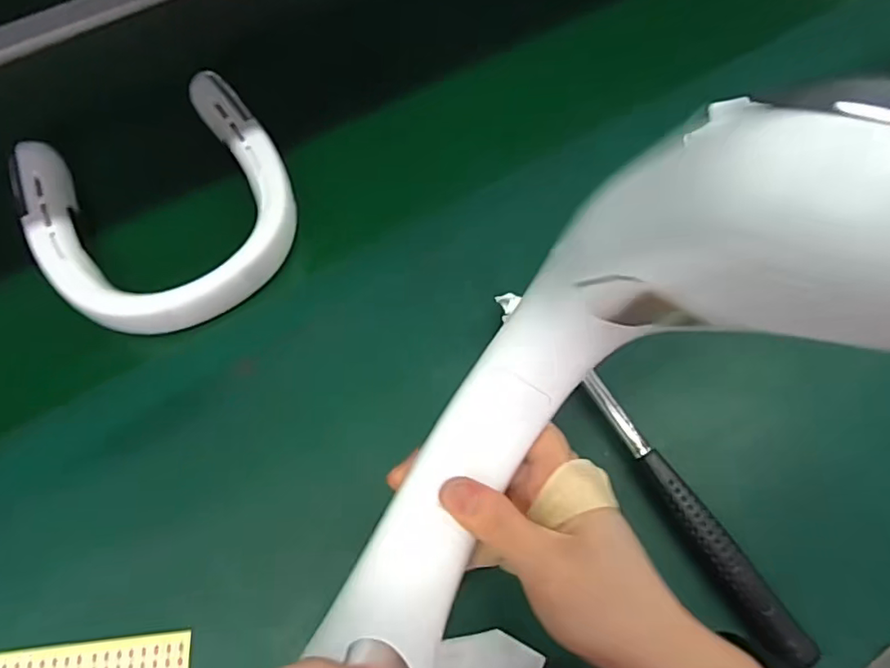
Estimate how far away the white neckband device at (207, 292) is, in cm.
44.4
